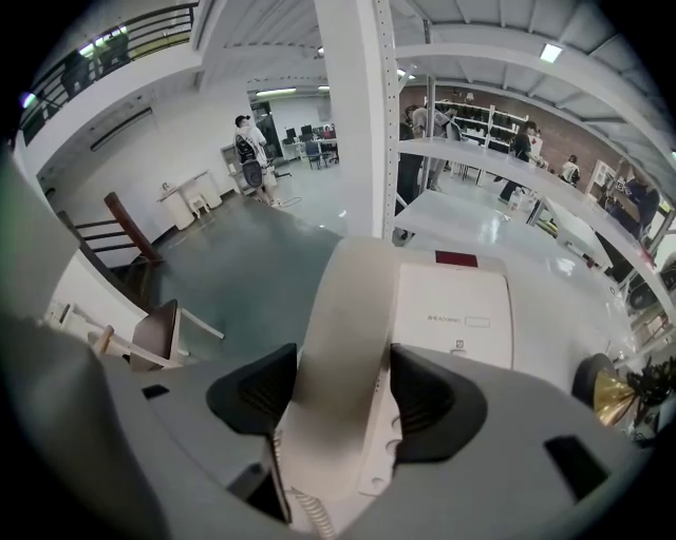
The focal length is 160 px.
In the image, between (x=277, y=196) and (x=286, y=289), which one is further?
(x=277, y=196)

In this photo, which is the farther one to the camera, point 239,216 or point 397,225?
point 239,216

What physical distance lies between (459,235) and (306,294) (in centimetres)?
97.0

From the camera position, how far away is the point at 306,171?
14.331 ft

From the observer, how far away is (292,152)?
5.39 meters

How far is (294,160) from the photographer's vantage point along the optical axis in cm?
570.0

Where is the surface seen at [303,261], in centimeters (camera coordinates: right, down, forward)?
(-30.1, -5.8, 125.9)

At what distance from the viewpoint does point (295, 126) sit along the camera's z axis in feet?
14.78

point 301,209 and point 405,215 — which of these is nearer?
point 405,215

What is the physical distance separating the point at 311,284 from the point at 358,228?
1.626ft

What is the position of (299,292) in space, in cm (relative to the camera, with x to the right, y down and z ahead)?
(-27.6, 16.3, 103.1)

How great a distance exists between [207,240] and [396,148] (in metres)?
2.34

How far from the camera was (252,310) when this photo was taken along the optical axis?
0.96m

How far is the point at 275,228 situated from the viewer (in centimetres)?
170.5

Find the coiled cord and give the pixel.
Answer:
[307,509]

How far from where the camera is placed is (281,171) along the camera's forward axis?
4827 millimetres

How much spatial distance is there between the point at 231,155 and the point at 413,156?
12.598ft

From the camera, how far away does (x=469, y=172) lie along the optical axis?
3510 millimetres
